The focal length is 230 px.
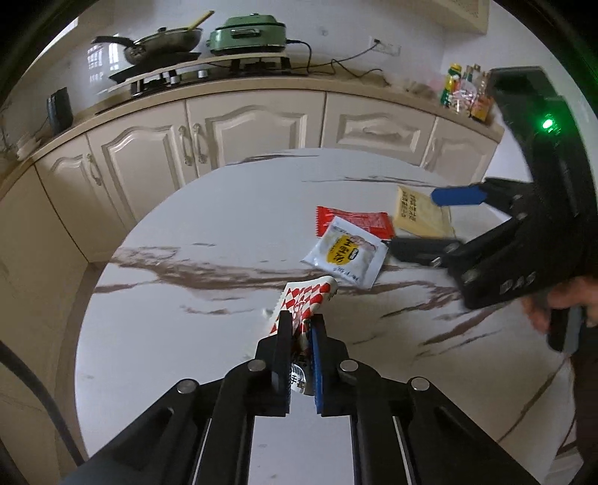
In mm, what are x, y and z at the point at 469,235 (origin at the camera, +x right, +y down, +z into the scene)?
(208, -33, 241)

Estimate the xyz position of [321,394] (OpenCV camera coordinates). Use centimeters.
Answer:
(0.7, 4.4, 7.1)

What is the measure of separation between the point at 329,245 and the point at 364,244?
1.29 inches

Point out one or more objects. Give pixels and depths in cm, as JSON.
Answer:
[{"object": "round white marble-pattern table", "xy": [187, 336], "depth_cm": 14.2}]

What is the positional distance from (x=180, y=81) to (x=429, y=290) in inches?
34.53

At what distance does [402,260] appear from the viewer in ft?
0.654

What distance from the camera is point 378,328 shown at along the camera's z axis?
0.515 ft

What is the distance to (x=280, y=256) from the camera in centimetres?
19.4

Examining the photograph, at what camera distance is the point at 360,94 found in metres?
0.559

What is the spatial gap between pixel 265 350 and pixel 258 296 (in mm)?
76

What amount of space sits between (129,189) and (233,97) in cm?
50.4

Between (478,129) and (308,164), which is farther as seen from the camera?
(478,129)

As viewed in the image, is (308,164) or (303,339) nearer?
(303,339)

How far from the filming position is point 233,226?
0.215 meters

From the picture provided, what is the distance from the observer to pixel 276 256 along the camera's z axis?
194mm

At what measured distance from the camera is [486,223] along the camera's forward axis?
0.268m

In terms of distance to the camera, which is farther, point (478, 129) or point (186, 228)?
point (478, 129)

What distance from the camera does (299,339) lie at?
0.111 meters
